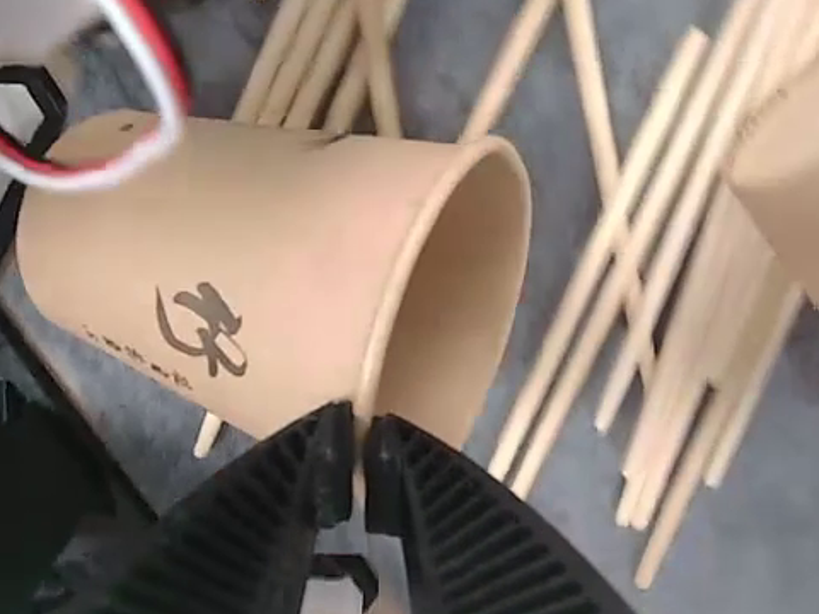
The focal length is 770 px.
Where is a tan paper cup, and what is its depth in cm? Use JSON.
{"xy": [278, 273], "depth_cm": 13.8}
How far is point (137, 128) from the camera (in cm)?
17.9
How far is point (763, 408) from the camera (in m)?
0.236
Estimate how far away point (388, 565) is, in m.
0.253
